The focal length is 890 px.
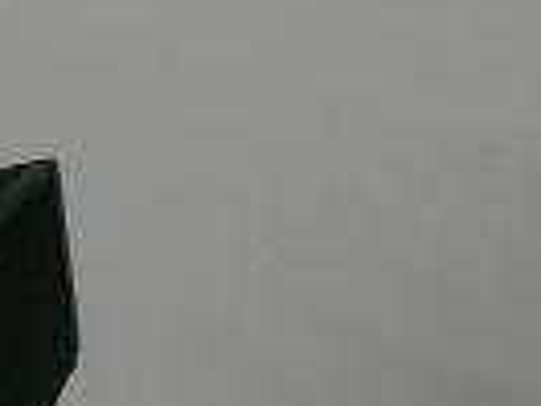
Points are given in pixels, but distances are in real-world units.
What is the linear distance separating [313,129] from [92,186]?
2.53 inches

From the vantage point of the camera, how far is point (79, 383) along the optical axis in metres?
0.220

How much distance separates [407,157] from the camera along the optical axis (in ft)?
0.821

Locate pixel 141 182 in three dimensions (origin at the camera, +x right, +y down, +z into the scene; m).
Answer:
(-0.035, -0.006, 0.258)

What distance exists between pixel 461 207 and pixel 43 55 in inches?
5.83

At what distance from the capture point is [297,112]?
26.8 cm

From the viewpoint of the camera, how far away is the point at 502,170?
0.243 metres

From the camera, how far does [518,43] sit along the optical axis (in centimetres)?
27.5

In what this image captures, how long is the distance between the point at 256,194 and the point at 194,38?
0.073 meters

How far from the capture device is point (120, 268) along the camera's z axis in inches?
9.44

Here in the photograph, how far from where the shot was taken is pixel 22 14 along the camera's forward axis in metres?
0.315

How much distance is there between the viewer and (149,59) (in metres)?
0.292

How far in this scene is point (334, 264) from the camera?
9.08 inches

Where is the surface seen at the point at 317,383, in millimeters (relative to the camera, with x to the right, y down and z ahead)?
(12, 41, 210)

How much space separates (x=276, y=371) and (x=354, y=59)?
11.1 cm

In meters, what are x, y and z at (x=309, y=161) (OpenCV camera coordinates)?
(0.012, -0.012, 0.255)
